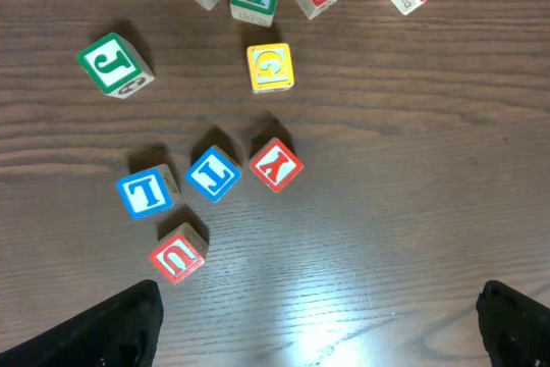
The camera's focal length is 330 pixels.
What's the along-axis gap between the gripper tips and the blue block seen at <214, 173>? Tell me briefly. Something like 14.8 cm.
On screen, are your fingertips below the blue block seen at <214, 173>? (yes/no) Yes.
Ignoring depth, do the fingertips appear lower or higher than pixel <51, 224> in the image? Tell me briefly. The fingertips are lower in the image.
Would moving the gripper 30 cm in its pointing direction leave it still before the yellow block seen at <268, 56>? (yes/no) no
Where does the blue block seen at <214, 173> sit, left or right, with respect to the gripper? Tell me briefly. The blue block seen at <214, 173>? left.
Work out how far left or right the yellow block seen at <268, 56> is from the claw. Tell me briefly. 3.4 cm left, approximately.
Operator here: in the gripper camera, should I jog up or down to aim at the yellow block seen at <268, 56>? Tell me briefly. Nudge it up.
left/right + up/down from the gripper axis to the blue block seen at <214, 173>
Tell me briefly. The gripper should go 7.4 cm left and 2.7 cm down.
